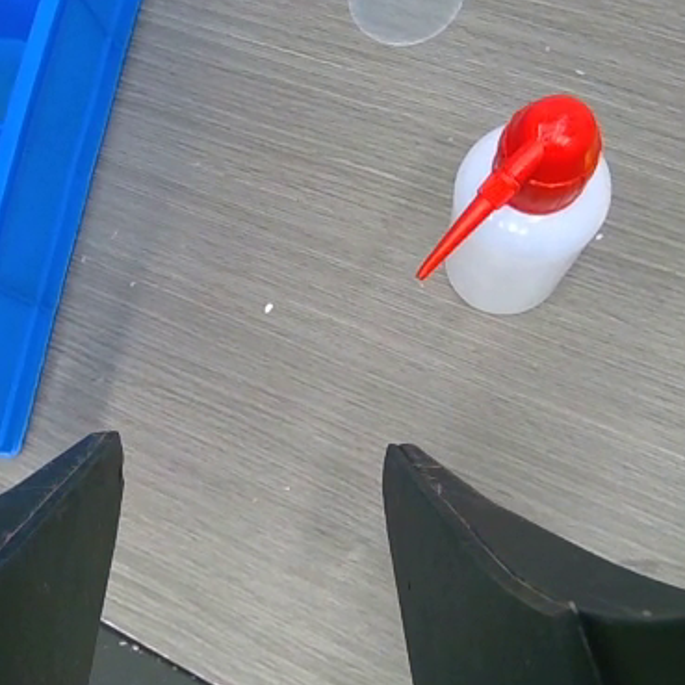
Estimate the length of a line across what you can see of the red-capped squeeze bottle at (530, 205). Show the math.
Physical size ≈ 5.6 cm
Opposite edges: (461, 167), (591, 239)
Size in the image = √((591 − 461)² + (239 − 167)²) = 149 px
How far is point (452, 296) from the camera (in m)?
0.38
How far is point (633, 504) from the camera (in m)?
0.35
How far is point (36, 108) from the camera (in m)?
0.35
